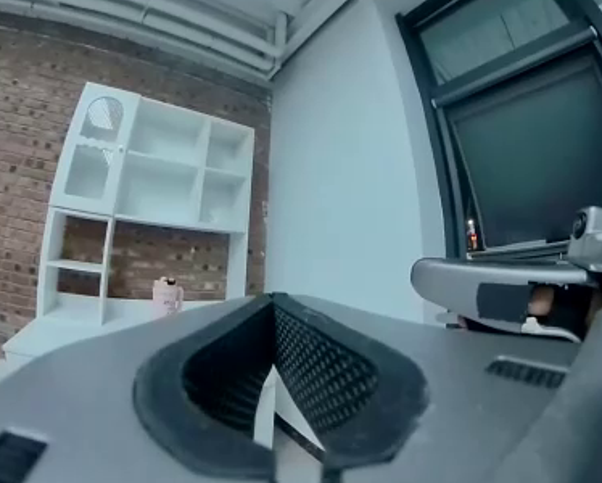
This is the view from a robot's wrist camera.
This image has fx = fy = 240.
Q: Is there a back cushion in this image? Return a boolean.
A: false
